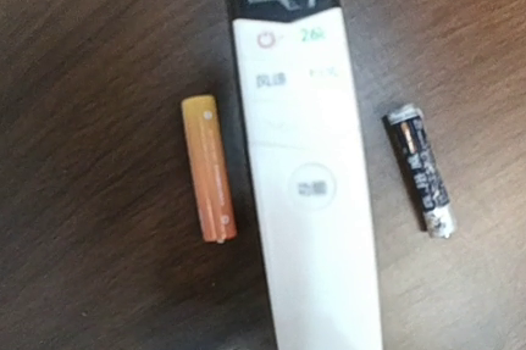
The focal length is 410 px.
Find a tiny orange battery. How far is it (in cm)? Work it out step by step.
Pixel: (201, 121)
Endpoints: (197, 96), (220, 242)
Size in pixels = sqrt((220 - 197)**2 + (242 - 96)**2) = 148 px
Real size ~ 4.3 cm
Depth = focal length * real size / size in pixels = 410 * 4.3 / 148 = 11.9 cm
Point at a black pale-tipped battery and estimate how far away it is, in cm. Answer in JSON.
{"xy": [404, 122], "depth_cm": 11.6}
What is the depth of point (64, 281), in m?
0.13
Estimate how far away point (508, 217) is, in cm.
12.8
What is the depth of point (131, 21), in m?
0.12
